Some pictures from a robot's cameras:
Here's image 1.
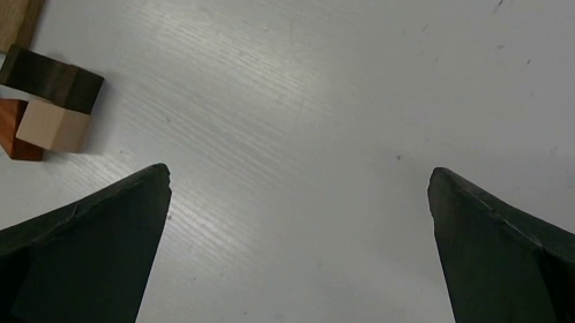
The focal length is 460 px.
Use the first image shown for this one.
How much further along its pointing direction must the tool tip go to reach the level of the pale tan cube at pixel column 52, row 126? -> Approx. 4.3 inches.
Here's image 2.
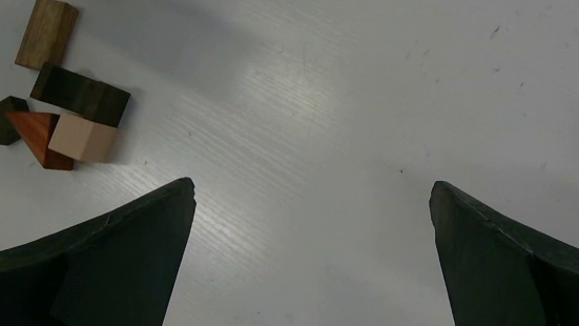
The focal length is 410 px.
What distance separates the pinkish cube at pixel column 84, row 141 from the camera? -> Approx. 11.8 inches.
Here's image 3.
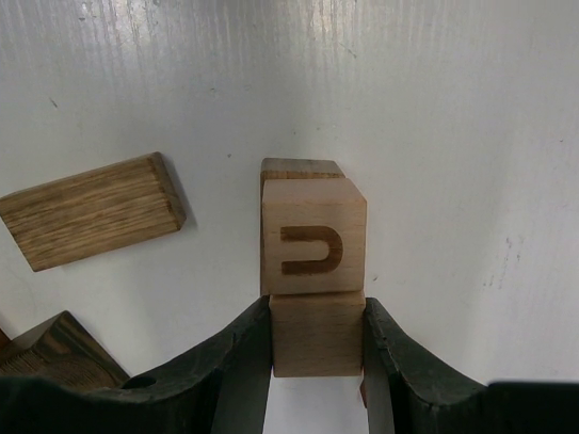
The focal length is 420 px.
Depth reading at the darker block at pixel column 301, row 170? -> Approx. 6.0 inches.
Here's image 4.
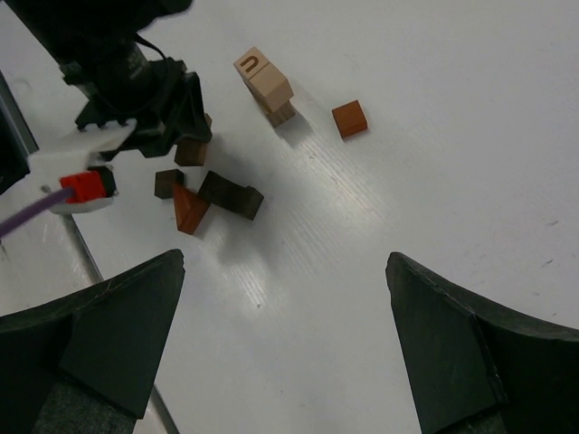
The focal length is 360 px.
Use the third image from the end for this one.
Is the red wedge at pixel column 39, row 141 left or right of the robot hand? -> Left.
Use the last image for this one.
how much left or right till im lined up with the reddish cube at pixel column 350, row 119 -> Right: 2.3 inches.
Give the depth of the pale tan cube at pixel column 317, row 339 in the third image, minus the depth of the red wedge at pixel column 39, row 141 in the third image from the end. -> -6.8 inches.
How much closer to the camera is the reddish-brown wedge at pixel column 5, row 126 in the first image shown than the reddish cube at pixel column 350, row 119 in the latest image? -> 2.5 inches.
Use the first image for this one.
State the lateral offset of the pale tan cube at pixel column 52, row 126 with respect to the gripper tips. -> Left: 6.8 inches.
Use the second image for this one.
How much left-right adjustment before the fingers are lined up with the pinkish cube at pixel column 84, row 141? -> Left: 6.8 inches.
